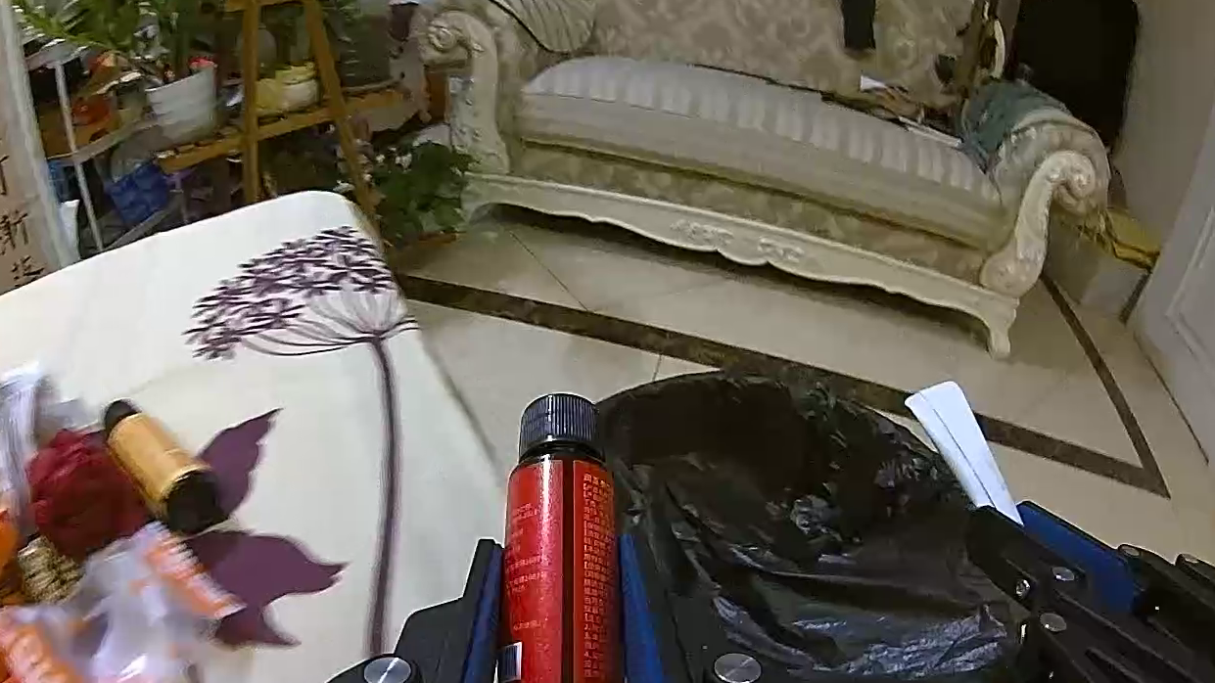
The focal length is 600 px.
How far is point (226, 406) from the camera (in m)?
0.21
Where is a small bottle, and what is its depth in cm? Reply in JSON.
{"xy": [558, 574], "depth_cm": 10.3}
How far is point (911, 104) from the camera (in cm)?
123.0
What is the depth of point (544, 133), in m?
1.39
